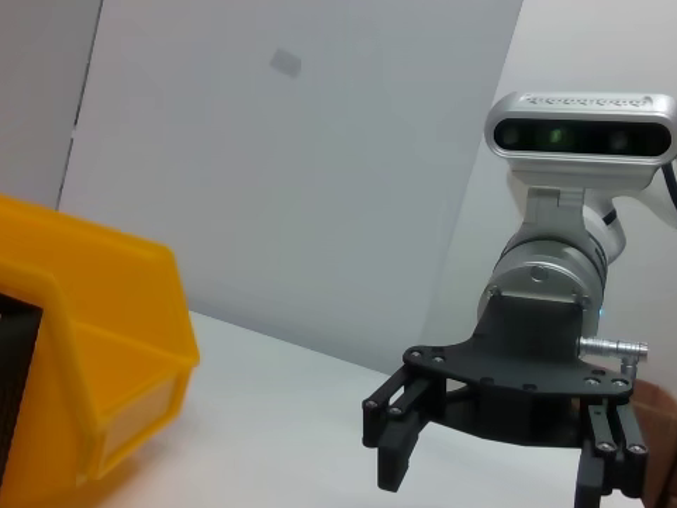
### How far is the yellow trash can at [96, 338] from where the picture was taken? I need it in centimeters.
Roughly 51.0 cm from the viewpoint.

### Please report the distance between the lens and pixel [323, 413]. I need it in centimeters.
It's about 66.9 cm away.

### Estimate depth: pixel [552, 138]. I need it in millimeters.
Pixel [552, 138] sits about 392 mm away.

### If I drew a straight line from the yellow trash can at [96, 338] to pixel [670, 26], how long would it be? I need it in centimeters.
approx 213.3 cm

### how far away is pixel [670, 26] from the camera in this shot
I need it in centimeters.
228.3 cm from the camera.

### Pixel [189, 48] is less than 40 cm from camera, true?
nope

